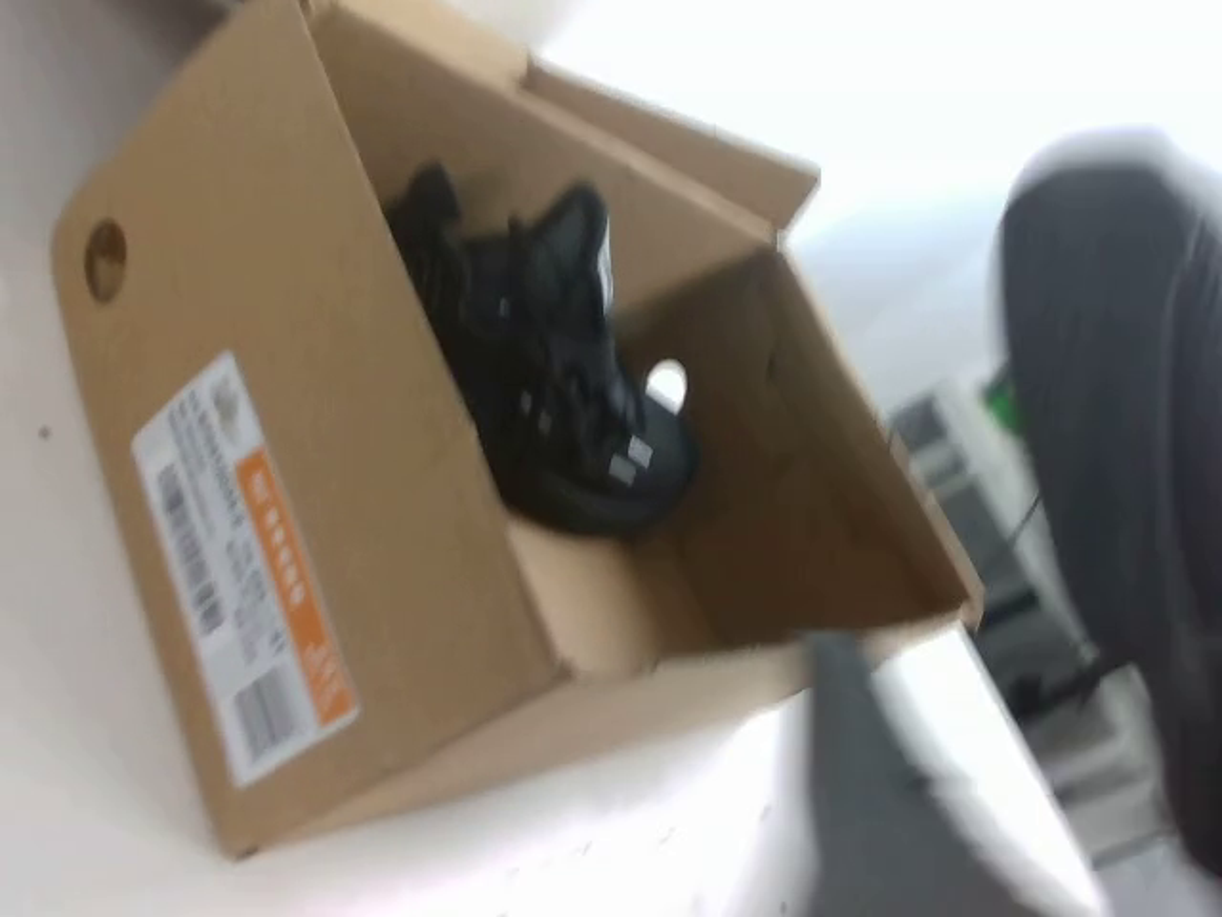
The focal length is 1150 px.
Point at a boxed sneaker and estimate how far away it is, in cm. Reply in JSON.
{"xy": [384, 644], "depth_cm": 27.6}
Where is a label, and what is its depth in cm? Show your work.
Position in the image: (277, 682)
Edges: (187, 387), (298, 753)
Size in pixels = √((298 − 187)² + (753 − 387)²) = 382 px
Actual size ≈ 10.6 cm
Depth = focal length × actual size ÷ size in pixels = 1150 × 10.6 ÷ 382 = 31.9 cm
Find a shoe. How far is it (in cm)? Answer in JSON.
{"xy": [583, 449], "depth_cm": 44.8}
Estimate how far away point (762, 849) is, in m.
0.071
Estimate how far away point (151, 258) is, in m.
0.336
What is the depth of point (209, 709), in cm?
31.1
